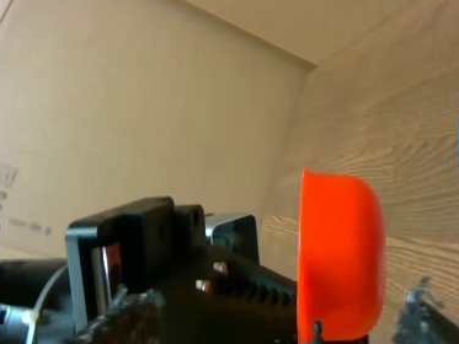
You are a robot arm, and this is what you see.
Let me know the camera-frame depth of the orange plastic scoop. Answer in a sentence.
From the lens, the orange plastic scoop is about 12.2 cm away.
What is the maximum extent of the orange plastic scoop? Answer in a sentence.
Along its longest axis, the orange plastic scoop measures 5.2 cm.
